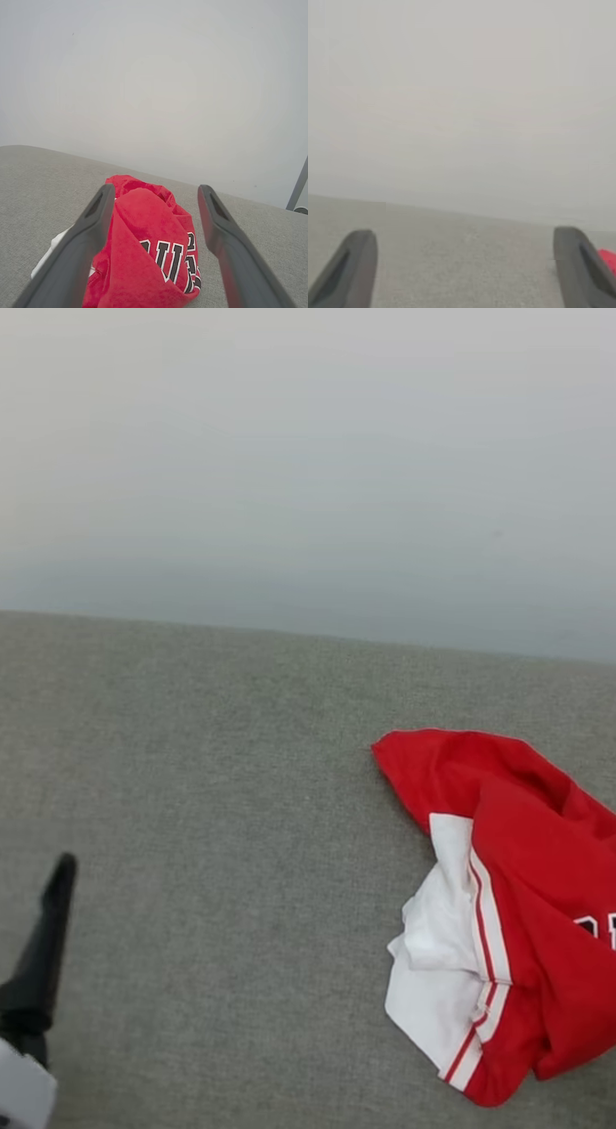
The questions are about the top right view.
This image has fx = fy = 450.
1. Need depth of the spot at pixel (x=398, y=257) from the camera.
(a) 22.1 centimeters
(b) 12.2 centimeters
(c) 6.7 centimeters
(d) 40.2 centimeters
d
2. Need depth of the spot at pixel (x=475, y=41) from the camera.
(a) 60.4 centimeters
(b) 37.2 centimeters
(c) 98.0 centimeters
a
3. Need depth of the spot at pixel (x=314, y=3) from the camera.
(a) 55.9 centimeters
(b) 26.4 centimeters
a
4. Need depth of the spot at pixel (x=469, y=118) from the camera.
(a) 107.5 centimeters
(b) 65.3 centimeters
b
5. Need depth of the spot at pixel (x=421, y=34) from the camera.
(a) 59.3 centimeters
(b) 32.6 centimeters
a
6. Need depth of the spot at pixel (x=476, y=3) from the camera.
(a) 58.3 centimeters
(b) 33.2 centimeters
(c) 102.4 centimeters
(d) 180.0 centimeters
a
